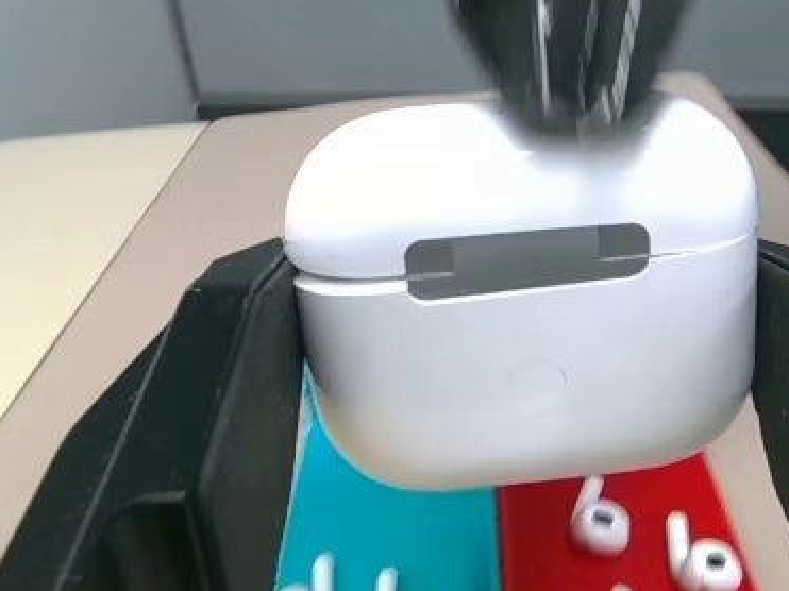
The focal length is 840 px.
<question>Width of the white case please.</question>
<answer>48 millimeters</answer>
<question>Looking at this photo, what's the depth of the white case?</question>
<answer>85 millimeters</answer>
